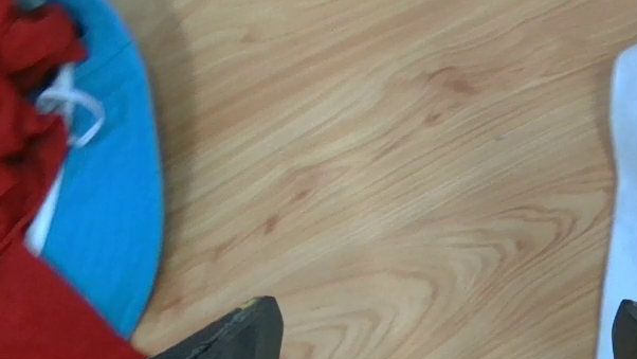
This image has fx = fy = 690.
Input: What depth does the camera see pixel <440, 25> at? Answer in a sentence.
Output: The depth is 33.6 centimeters.
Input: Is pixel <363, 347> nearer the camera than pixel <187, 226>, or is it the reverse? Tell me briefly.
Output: Should be pixel <363, 347>.
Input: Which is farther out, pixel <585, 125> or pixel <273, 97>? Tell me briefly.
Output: Pixel <273, 97>, I'd say.
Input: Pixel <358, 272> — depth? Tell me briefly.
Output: Estimated at 33.0 centimeters.
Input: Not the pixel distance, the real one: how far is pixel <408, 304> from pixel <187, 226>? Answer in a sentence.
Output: It's about 12.7 centimeters.
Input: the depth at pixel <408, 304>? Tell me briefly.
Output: Depth: 31.7 centimeters.
